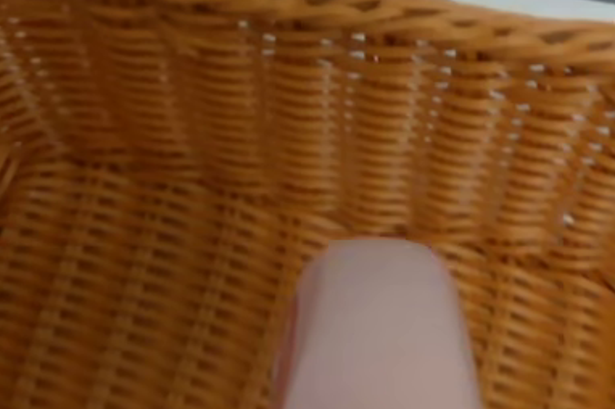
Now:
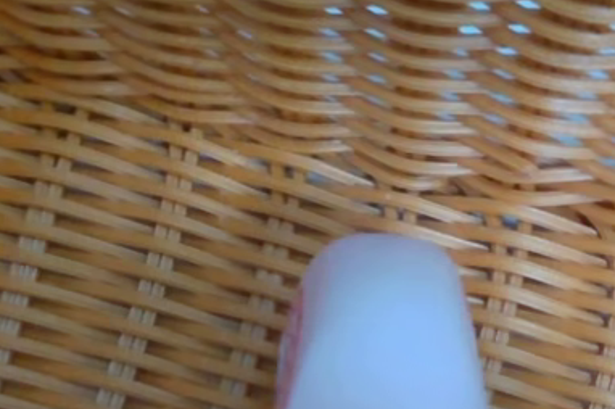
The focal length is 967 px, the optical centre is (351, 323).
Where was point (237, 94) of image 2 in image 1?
[266, 176]
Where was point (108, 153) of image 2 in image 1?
[185, 213]
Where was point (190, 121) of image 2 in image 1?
[237, 192]
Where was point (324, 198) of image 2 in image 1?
[318, 239]
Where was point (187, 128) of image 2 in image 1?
[235, 196]
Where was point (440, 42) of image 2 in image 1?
[385, 148]
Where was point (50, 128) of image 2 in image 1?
[150, 197]
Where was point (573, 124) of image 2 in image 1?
[465, 193]
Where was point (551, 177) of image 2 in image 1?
[456, 224]
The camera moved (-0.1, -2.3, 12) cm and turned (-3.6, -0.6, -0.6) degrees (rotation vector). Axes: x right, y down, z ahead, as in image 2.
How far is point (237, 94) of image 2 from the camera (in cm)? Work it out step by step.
In image 1: (266, 176)
Lens distortion: small
Corrected for the turn = (266, 176) rotated by (3.6, 0.6, 0.6) degrees = (277, 112)
Shift in x = 277 - 237 = 40 px
Pixels from centre = 277 - 351 = -74 px
Depth = (focal length · move right - pixels from centre · move ahead) / shift = (967 · (-0.1) - (-74) · 12) / 40 = (-96.7 - (-888)) / 40 = 791.3 / 40 = 19.8 cm
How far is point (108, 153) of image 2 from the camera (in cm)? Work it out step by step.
In image 1: (185, 213)
Lens distortion: small
Corrected for the turn = (185, 213) rotated by (3.6, 0.6, 0.6) degrees = (195, 149)
Shift in x = 195 - 108 = 87 px
Pixels from centre = 195 - 351 = -156 px
Depth = (focal length · move right - pixels from centre · move ahead) / shift = (967 · (-0.1) - (-156) · 12) / 87 = (-96.7 - (-1872)) / 87 = 1775.3 / 87 = 20.4 cm
